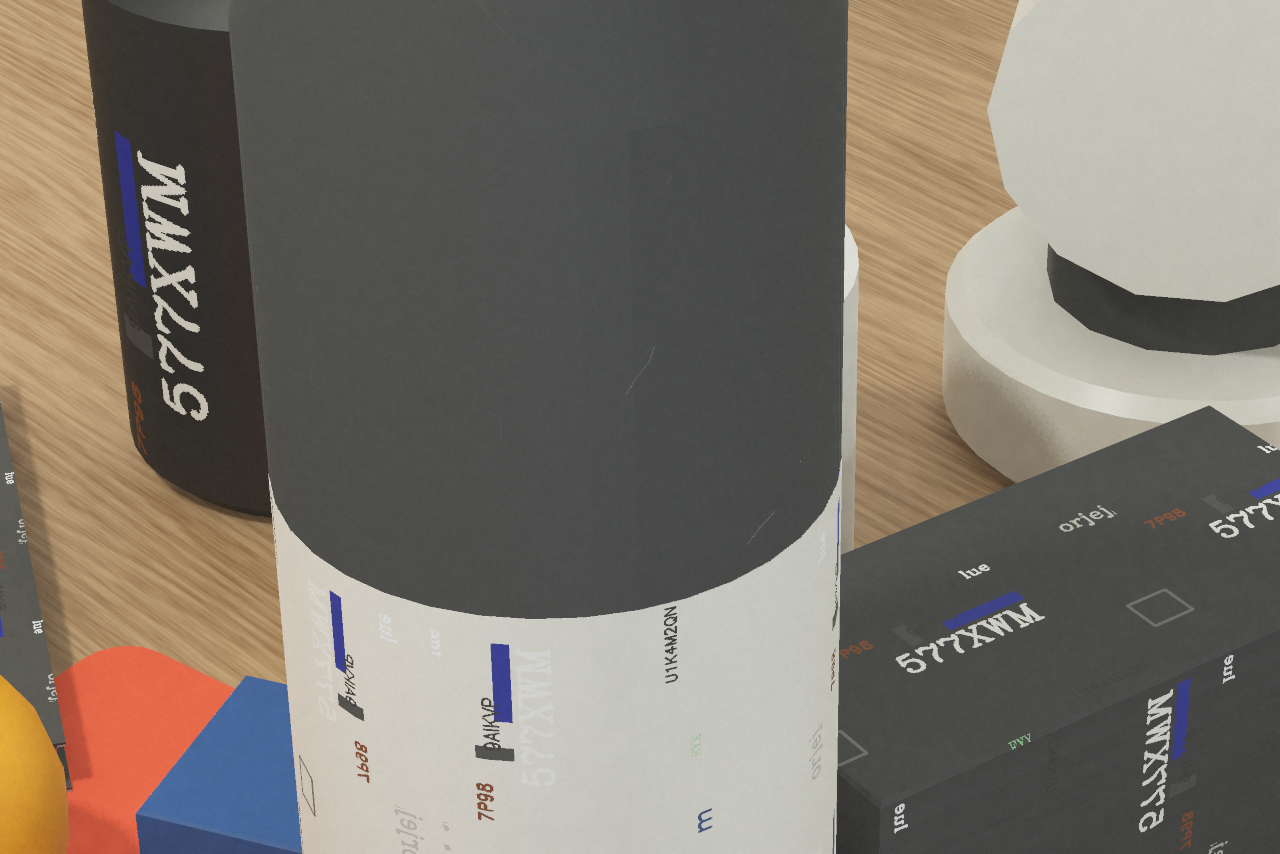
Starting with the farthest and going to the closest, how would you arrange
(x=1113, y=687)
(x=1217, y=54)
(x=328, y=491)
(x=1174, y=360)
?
(x=1174, y=360)
(x=1217, y=54)
(x=1113, y=687)
(x=328, y=491)

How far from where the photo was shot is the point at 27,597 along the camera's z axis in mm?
753

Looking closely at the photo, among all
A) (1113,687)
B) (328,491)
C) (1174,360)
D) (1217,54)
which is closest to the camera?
(328,491)

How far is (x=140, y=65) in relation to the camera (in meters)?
0.746

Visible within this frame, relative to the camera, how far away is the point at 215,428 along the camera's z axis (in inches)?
31.05

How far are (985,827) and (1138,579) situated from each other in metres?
0.064

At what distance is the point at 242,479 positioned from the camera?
794mm

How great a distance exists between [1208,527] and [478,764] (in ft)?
0.668

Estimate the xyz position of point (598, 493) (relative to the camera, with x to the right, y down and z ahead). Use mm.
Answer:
(-6, 9, 487)

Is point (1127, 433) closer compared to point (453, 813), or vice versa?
point (453, 813)

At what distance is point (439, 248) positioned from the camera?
467 mm

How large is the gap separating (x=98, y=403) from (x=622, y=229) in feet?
1.331

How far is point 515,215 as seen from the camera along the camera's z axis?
1.517 feet

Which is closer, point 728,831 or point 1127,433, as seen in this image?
point 728,831

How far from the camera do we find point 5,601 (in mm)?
752

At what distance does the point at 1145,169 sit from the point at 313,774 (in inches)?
11.34

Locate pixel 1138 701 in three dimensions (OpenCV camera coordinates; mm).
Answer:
(89, 49, 623)

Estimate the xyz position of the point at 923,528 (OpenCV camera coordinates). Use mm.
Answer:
(54, 19, 666)

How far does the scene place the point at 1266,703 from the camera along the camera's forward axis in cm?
64.6

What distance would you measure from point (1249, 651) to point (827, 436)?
0.498 feet

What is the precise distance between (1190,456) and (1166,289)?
0.090 meters

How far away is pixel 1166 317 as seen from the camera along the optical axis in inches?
31.04
